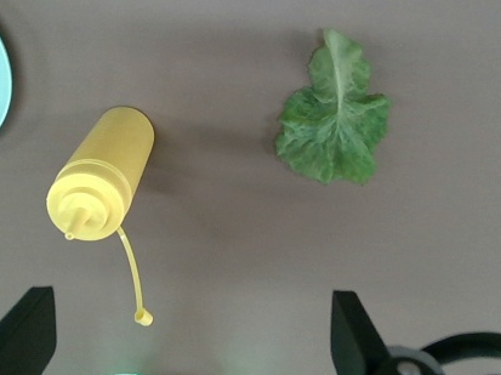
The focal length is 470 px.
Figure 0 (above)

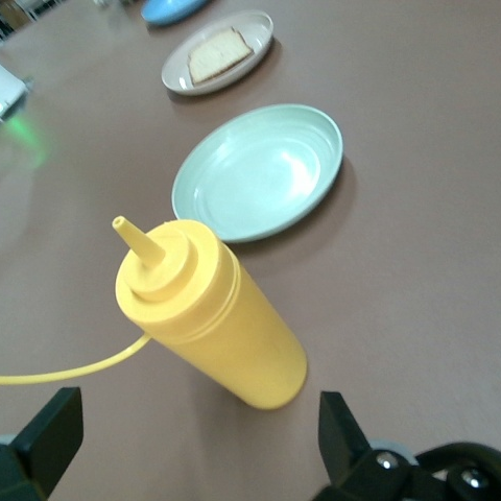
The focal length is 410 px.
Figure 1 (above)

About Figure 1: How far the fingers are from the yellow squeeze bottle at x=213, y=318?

approx 0.043 meters

